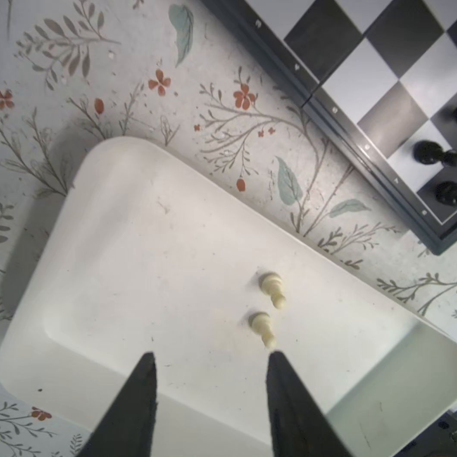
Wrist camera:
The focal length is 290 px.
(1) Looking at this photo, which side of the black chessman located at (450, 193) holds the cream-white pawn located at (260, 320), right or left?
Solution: left
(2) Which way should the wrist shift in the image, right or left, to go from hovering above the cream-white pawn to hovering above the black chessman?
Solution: right
